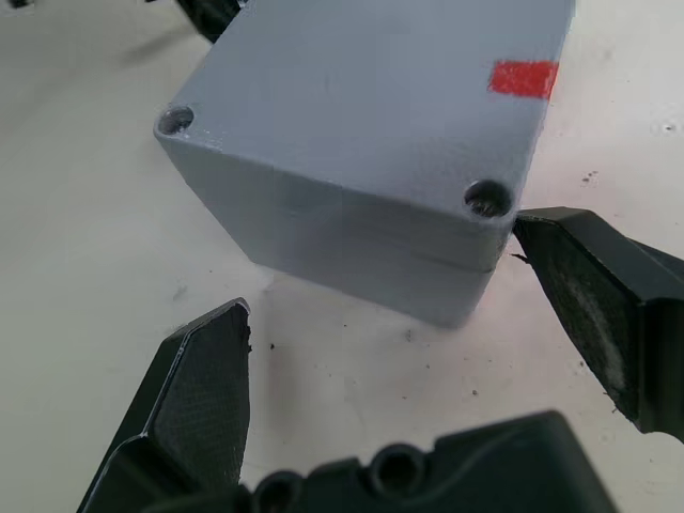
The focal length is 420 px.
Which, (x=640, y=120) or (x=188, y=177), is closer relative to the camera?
(x=188, y=177)

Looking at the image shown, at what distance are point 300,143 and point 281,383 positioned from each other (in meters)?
0.069

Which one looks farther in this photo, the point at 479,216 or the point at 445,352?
the point at 445,352

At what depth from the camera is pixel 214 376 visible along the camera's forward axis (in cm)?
8.3

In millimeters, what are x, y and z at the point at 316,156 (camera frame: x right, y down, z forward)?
(-5, -18, 78)

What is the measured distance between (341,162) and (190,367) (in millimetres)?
47

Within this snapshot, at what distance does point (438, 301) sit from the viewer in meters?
0.097

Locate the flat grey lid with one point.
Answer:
[375,96]

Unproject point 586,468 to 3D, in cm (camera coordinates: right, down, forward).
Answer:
(2.6, 2.3, 4.5)

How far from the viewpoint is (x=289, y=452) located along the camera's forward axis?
0.109m

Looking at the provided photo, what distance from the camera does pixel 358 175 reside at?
0.075 metres

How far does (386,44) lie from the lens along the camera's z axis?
0.300 ft

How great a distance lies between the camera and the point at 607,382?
0.240ft

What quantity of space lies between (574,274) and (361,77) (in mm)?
56

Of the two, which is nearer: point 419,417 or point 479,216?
point 479,216

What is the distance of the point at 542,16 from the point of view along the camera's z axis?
8.8 cm

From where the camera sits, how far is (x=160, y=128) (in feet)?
0.280
